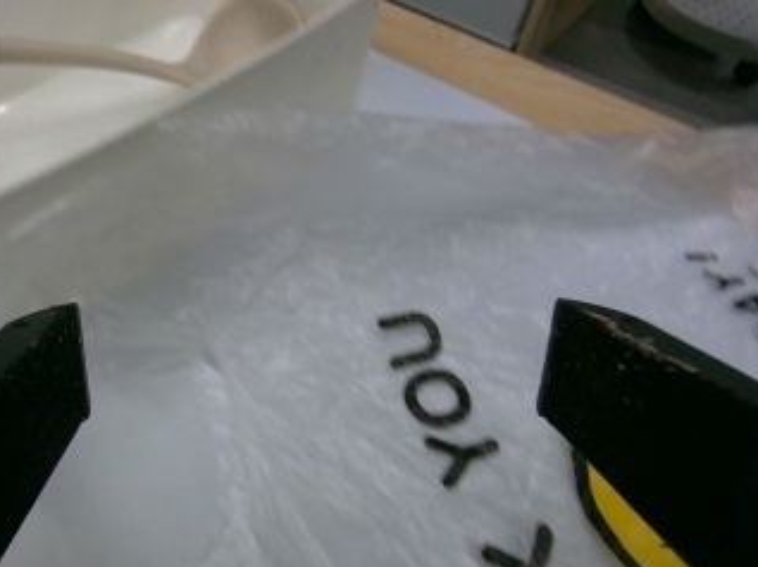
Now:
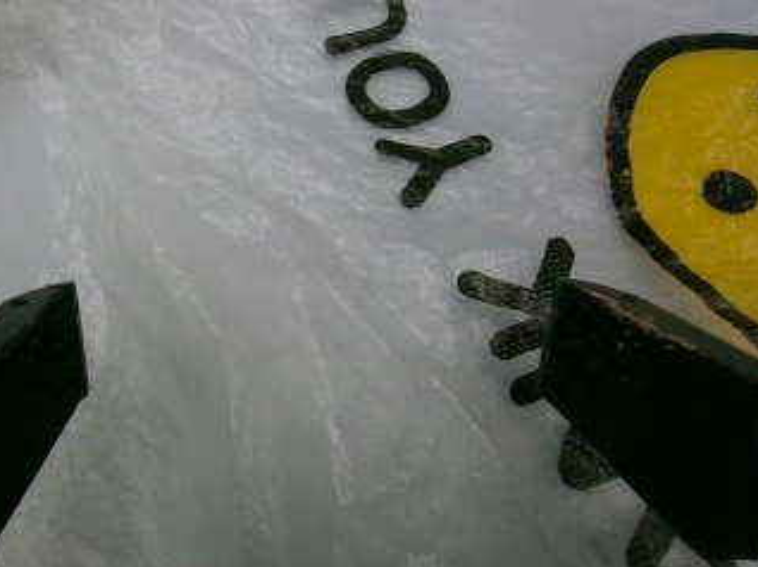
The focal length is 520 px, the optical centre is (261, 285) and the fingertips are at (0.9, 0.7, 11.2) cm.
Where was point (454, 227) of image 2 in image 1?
[477, 507]
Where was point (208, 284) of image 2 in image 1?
[329, 546]
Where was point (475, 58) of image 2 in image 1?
[487, 377]
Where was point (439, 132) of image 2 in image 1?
[464, 433]
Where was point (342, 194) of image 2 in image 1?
[404, 480]
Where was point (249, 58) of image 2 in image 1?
[341, 369]
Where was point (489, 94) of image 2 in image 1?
[496, 406]
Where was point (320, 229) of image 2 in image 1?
[392, 508]
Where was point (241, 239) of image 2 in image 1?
[344, 513]
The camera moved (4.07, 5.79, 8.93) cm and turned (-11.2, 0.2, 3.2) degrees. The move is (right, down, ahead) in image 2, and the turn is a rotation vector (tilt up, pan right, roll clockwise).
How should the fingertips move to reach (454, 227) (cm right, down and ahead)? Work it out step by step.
Match in image 1: (477, 507)
Lens distortion: small
With the camera's turn undone = (477, 507) rotated by (11.2, -0.2, -3.2) degrees = (471, 383)
Parallax in y = 383 - 227 = 156 px
Pixels from centre = 383 - 285 = 98 px
Depth = (focal length * move down - pixels from centre * move ahead) / parallax = (520 * 5.79 - 98 * 8.93) / 156 = (3010.8 - 875.14) / 156 = 2135.66 / 156 = 13.7 cm
Right of the camera = (x - centre x) * depth / focal length = (454 - 261) * 13.7 / 520 = 5.1 cm
Down from the camera = (y - centre y) * depth / focal length = (227 - 285) * 13.7 / 520 = -1.5 cm
Offset = (right, down, depth) - fingertips = (5.1, -1.5, 13.7) - (0.9, 0.7, 11.2) = (4.2, -2.2, 2.5) cm
Is that point where the fingertips would close? no
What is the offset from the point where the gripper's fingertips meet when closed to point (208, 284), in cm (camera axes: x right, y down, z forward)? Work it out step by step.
Match in image 1: (329, 546)
Lens distortion: small
With the camera's turn undone = (329, 546) rotated by (11.2, -0.2, -3.2) degrees = (333, 425)
Parallax in y = 425 - 284 = 141 px
Pixels from centre = 425 - 285 = 140 px
Depth = (focal length * move down - pixels from centre * move ahead) / parallax = (520 * 5.79 - 140 * 8.93) / 141 = (3010.8 - 1250.2) / 141 = 1760.6 / 141 = 12.5 cm
Right of the camera = (x - centre x) * depth / focal length = (208 - 261) * 12.5 / 520 = -1.3 cm
Down from the camera = (y - centre y) * depth / focal length = (284 - 285) * 12.5 / 520 = 0.0 cm
Offset = (right, down, depth) - fingertips = (-1.3, 0.0, 12.5) - (0.9, 0.7, 11.2) = (-2.2, -0.7, 1.3) cm
Is that point where the fingertips would close? maybe
